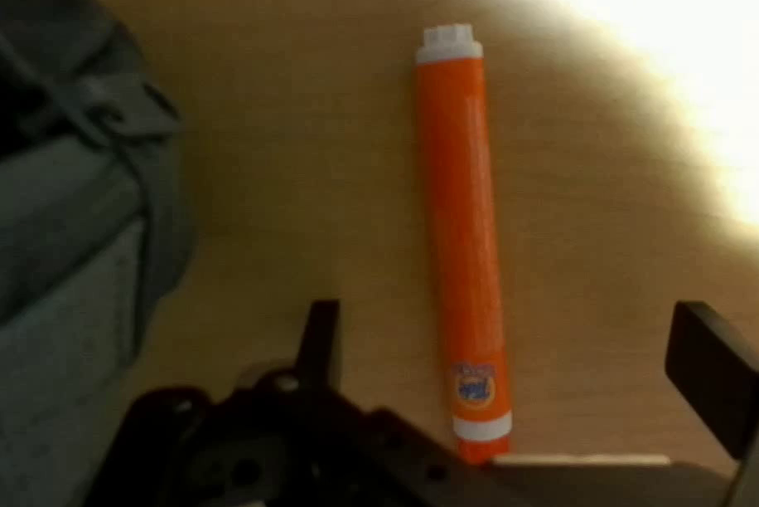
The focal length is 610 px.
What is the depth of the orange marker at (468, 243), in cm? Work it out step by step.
Real size ~ 1.7 cm
Edges: (429, 247), (496, 241)
Size in pixels = sqrt((496 - 429)**2 + (247 - 241)**2) = 67 px
Distance = focal length * real size / size in pixels = 610 * 1.7 / 67 = 15.5 cm
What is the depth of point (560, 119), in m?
0.16
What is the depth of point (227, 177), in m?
0.15
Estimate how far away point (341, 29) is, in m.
0.15
